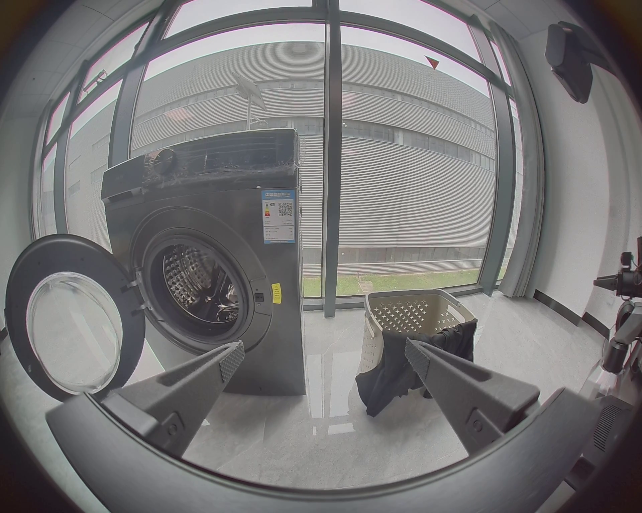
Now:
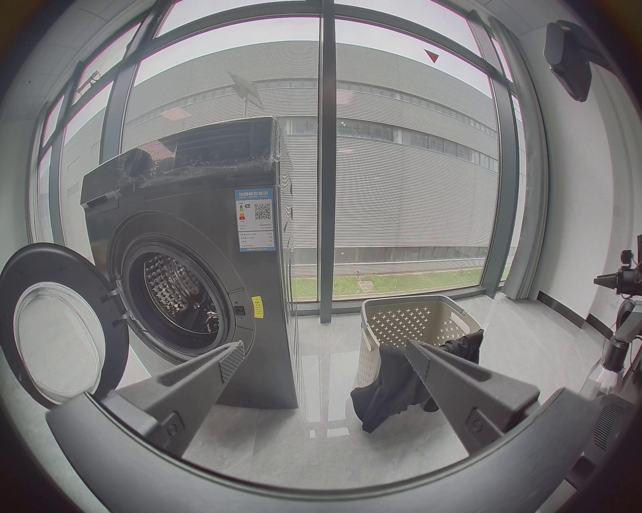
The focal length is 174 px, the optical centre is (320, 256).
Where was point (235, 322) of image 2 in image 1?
[254, 308]
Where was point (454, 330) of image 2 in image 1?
[450, 321]
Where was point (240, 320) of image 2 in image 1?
[259, 306]
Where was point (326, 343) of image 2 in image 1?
[330, 335]
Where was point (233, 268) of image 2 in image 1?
[256, 258]
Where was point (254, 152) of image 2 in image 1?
[279, 159]
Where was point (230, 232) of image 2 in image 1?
[256, 227]
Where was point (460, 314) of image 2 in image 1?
[456, 306]
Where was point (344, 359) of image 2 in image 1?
[348, 350]
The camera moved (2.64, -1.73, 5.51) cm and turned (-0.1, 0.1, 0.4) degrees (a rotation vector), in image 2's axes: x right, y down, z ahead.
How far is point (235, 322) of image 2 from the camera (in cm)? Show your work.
Match in image 1: (254, 308)
Lens distortion: too large to triangulate
Depth by eye ~ 35.4 cm
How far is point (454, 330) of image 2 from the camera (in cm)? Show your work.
Match in image 1: (450, 321)
Lens distortion: too large to triangulate
Depth by eye ~ 52.1 cm
